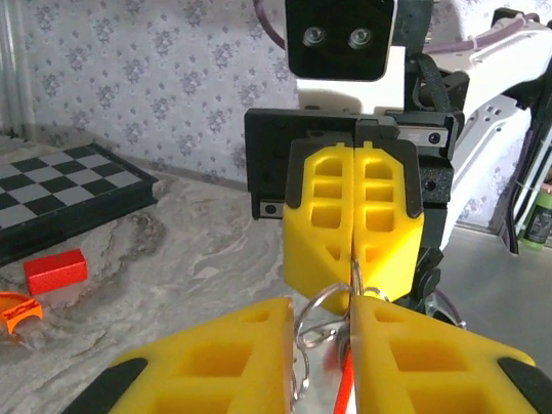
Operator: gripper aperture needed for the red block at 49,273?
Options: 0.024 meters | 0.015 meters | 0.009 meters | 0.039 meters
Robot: 0.039 meters
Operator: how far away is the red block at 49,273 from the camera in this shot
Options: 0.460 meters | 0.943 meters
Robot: 0.460 meters
